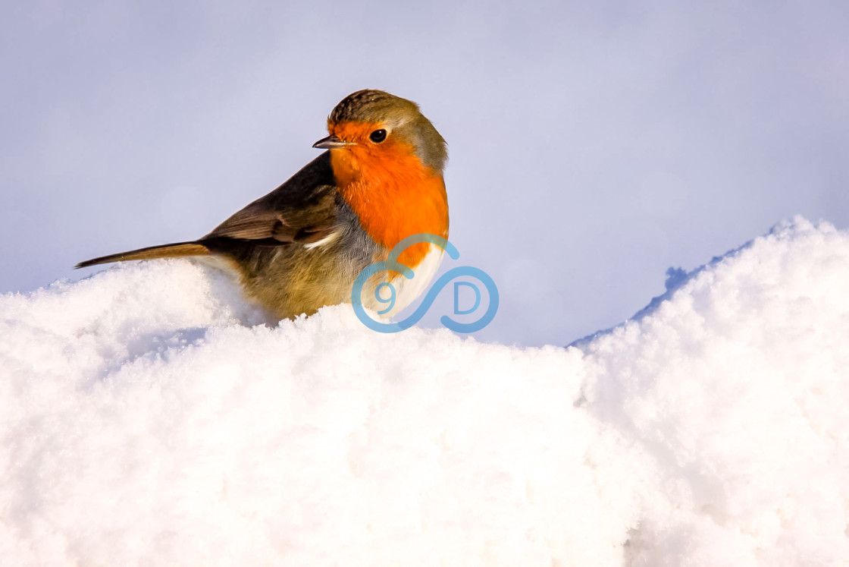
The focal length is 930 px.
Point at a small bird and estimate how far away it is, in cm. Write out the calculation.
Pixel: (336, 214)
Edges: (76, 265), (446, 150)
Size in pixels = √((446 − 76)² + (265 − 150)²) = 387 px
Actual size ≈ 12.7 cm
Distance = focal length × actual size ÷ size in pixels = 930 × 12.7 ÷ 387 = 30.5 cm
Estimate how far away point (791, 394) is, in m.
0.254
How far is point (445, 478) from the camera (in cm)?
23.7
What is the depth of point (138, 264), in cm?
30.3
